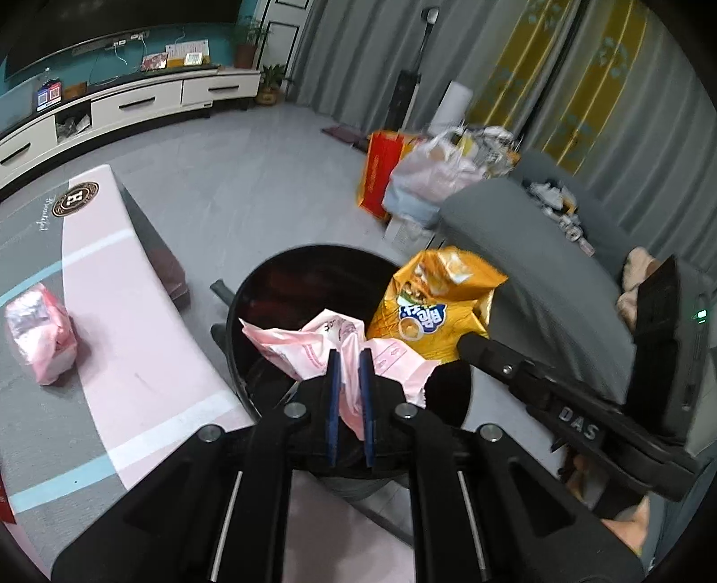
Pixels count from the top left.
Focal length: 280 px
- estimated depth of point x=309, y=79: 1.906 m
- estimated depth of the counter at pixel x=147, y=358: 0.160 m
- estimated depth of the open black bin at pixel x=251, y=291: 0.224 m
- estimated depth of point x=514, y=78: 1.033 m
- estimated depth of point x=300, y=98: 2.064 m
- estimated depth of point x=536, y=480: 0.044 m
